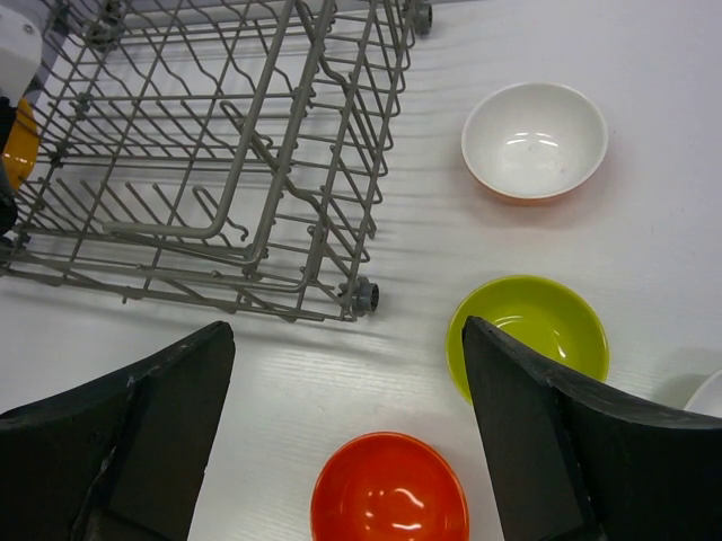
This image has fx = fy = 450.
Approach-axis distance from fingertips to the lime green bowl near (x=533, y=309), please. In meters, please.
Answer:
0.128
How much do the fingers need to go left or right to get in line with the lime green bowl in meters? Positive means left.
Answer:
-0.144
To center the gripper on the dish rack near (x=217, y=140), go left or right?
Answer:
left
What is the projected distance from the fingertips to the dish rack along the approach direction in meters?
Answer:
0.353
